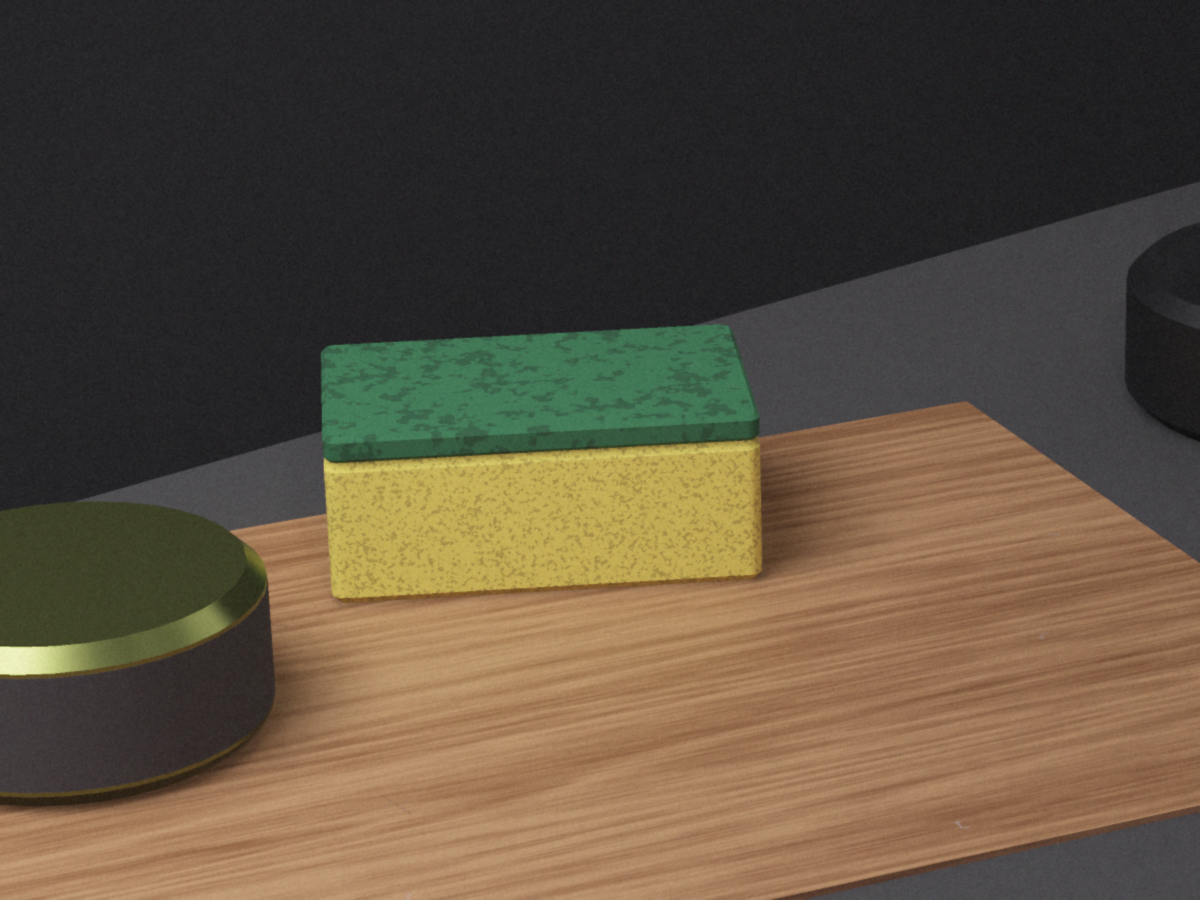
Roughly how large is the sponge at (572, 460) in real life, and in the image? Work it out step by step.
Actual size ≈ 9.7 cm
Edges: (324, 475), (759, 449)
Size in the image = √((759 − 324)² + (475 − 449)²) = 436 px
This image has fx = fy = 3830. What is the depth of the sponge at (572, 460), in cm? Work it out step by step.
Depth = focal length × actual size ÷ size in the image = 3830 × 9.7 ÷ 436 = 85.2 cm
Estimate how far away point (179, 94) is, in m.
1.278
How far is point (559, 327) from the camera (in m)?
1.405
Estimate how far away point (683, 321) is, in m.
1.441
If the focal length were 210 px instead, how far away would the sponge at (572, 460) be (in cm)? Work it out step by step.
Depth = focal length × actual size ÷ size in the image = 210 × 9.7 ÷ 436 = 4.7 cm
